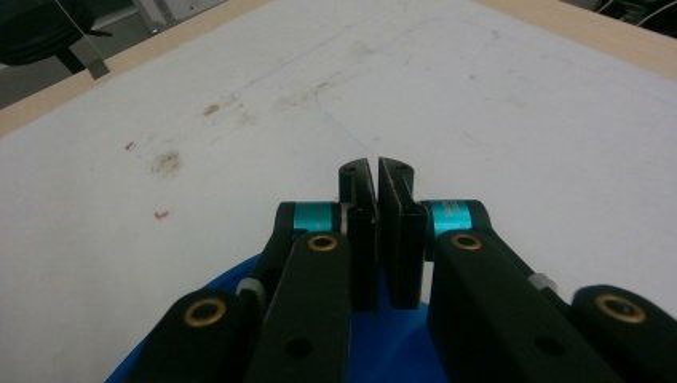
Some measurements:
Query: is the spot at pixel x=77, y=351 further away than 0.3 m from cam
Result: no
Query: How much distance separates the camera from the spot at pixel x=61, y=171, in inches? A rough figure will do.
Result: Maybe 12 in.
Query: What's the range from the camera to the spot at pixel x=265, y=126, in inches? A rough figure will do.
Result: About 12 in.
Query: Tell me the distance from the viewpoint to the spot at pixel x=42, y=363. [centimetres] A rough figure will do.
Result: Looks like 21 cm.
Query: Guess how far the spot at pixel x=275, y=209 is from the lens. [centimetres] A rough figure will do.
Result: It's 24 cm away.
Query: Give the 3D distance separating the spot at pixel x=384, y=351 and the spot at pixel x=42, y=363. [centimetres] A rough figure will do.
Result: Looks like 21 cm.
